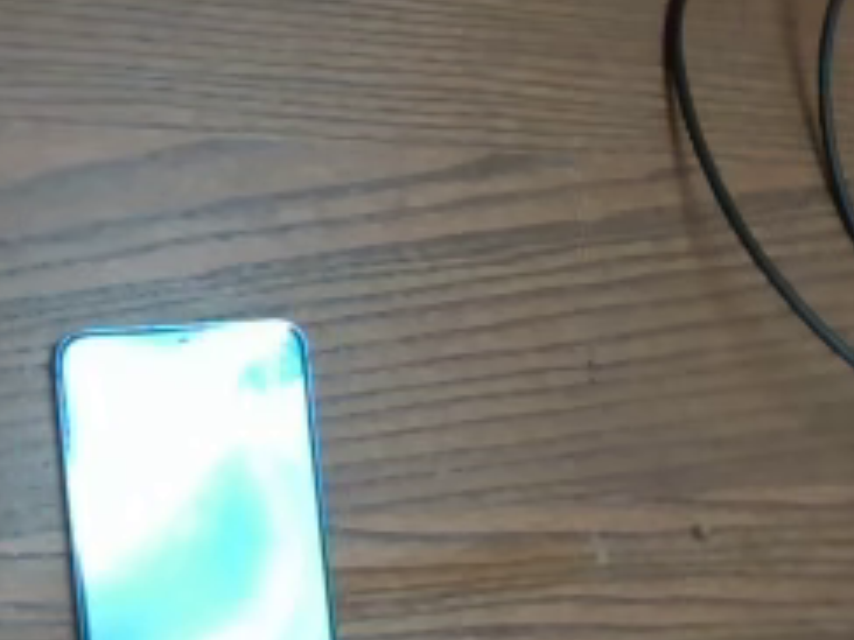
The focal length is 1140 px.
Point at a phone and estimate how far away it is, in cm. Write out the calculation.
Pixel: (190, 421)
Edges: (79, 608), (327, 584)
Apparent size = √((327 - 79)² + (608 - 584)²) = 249 px
Real size ≈ 7.4 cm
Distance = focal length · real size / apparent size = 1140 · 7.4 / 249 = 33.9 cm
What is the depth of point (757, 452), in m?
0.418
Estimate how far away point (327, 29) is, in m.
0.370
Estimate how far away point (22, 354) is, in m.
0.329
